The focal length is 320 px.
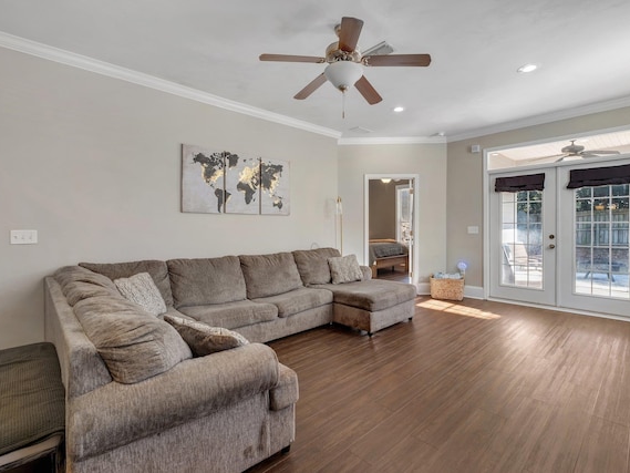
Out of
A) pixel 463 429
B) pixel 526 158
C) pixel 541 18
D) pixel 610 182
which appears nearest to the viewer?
pixel 463 429

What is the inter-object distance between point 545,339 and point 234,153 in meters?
4.22

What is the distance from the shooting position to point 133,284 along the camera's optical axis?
112 inches

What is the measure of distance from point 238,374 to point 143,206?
259 centimetres

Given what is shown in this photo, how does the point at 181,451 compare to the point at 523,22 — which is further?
the point at 523,22

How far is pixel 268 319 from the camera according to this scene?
11.0 feet

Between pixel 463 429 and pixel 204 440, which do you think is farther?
pixel 463 429

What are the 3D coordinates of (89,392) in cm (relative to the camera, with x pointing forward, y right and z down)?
(127, -87, 60)

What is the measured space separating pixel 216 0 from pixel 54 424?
263 centimetres

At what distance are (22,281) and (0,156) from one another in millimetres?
1057

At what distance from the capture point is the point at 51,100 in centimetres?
295

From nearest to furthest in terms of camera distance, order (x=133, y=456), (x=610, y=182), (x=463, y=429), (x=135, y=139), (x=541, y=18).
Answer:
(x=133, y=456)
(x=463, y=429)
(x=541, y=18)
(x=135, y=139)
(x=610, y=182)

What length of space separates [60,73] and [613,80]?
5.64m

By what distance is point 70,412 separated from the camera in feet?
3.95

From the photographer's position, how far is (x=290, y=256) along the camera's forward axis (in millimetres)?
4389

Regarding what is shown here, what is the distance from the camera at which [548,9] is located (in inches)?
90.6

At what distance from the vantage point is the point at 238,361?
158 centimetres

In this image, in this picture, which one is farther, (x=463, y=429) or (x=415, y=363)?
(x=415, y=363)

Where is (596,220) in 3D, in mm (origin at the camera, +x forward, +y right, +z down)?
(4315, 3864, -213)

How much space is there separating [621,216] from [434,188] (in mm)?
2556

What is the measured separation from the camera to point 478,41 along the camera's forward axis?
2721 mm

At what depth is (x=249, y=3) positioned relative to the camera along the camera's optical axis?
2.29 m

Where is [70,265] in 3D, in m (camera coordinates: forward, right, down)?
(3.04, -2.26, 0.27)
